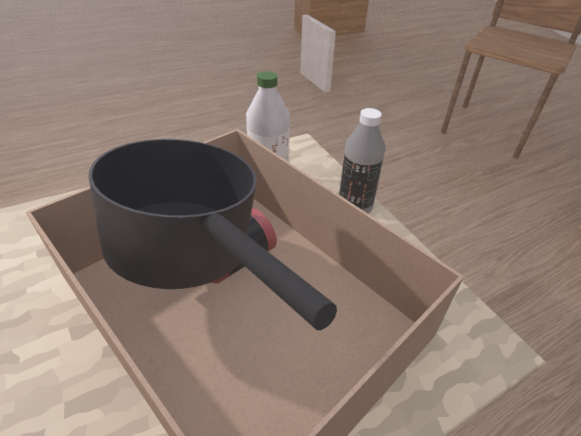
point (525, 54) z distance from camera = 1.682 metres
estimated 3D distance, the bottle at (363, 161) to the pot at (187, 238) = 0.305 metres
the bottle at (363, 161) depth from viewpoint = 0.582 metres
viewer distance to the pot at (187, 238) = 0.386 metres
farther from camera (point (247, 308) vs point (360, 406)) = Point (247, 308)
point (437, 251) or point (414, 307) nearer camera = Point (414, 307)
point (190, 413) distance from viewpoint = 0.418 metres
